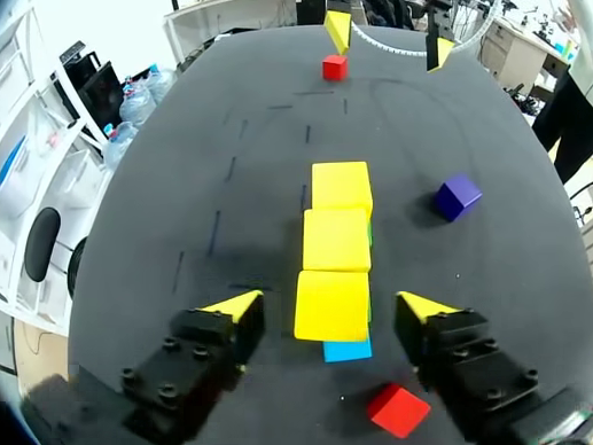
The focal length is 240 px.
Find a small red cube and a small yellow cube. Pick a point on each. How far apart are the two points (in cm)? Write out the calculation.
Small red cube: at (405, 405), depth ≈ 11.2 cm
Small yellow cube: at (342, 187), depth ≈ 12.7 cm
Offset across the image ≈ 14.7 cm
Depth offset = 12.7 − 11.2 = 1.5 cm
Straight-line distance = √(offset across the image² + depth offset²) = √(14.7² + 1.5²) = 14.8 cm
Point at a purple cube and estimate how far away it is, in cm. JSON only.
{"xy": [459, 193], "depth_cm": 19.6}
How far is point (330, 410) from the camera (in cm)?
13.4
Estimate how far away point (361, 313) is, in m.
0.093
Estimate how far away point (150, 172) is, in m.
0.257
